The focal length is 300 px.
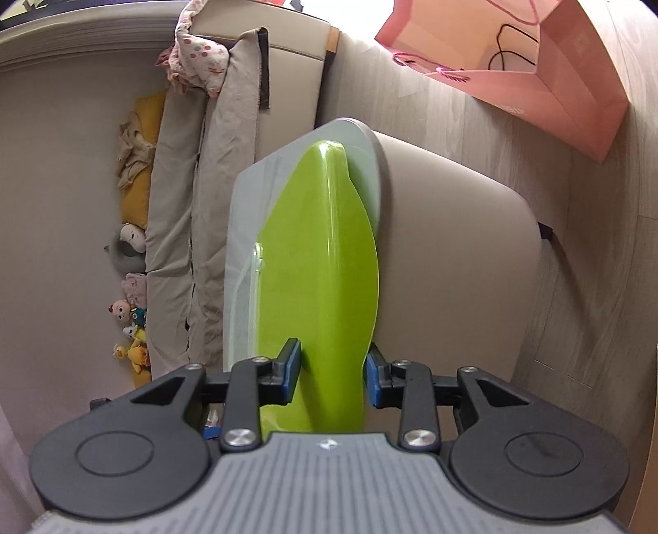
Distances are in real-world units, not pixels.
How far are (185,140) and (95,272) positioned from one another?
38.46 inches

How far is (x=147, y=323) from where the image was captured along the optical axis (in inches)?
61.13

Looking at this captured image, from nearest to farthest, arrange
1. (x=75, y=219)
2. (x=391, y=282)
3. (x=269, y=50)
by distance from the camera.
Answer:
(x=391, y=282), (x=269, y=50), (x=75, y=219)

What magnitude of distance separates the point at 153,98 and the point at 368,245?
1.81 meters

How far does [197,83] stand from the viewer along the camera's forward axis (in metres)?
1.08

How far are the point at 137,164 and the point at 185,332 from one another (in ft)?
3.21

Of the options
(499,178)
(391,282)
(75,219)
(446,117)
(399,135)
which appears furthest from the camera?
(75,219)

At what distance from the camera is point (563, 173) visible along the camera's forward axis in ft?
1.11

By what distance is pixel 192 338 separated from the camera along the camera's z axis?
1.27 m

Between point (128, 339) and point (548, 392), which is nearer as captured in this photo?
point (548, 392)

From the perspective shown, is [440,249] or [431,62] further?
[431,62]

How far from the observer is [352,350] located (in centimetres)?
12.1

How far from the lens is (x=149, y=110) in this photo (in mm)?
1282

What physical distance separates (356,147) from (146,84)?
1.87 m

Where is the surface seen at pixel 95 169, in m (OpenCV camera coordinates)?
(-1.362, -0.627, 1.327)

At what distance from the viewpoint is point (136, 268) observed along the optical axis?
5.062 feet

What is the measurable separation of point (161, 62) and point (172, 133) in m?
0.41

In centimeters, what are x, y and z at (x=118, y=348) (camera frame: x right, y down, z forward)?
(-136.5, 47.7, 161.4)

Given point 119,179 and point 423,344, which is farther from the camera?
point 119,179

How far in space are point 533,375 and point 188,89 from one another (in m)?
1.73

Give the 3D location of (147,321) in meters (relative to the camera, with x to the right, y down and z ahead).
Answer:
(-1.063, 0.268, 1.559)

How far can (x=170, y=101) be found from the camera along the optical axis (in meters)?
1.25

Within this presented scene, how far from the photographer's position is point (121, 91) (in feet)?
4.10
